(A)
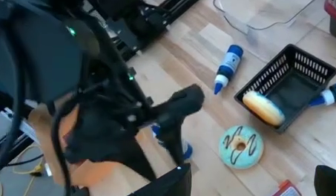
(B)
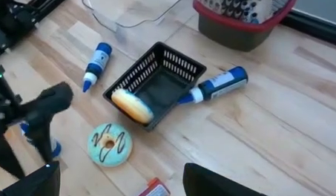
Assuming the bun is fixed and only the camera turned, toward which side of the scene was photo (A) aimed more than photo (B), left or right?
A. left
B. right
A
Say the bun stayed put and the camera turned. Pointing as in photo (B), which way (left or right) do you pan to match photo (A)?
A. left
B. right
A
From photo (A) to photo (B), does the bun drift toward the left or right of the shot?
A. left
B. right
A
